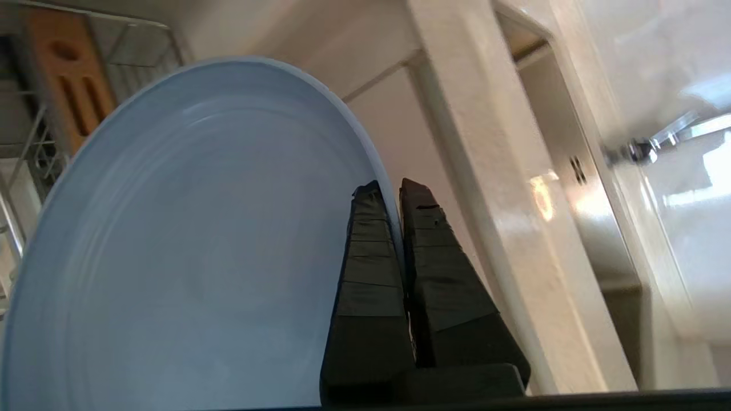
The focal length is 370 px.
**Could you check which is nearer to the camera, the spot at pixel <282, 31> or the spot at pixel <509, 201>?**
the spot at pixel <509, 201>

**From the camera's point of view, is the spot at pixel <526, 296> more than 0.2 metres away?**
yes

**Does the spot at pixel <55, 63> lie beyond 0.2 metres of the camera?**
yes

**Is the spot at pixel <165, 55> located more distant from the camera compared to the spot at pixel <666, 42>?**
no

**How far apart are the spot at pixel <55, 63> and the spot at pixel <282, 31> in real space, point to point? [m]**
0.205 metres

**So is the spot at pixel <426, 107> further from the camera than 0.7 metres, would you say?**
no

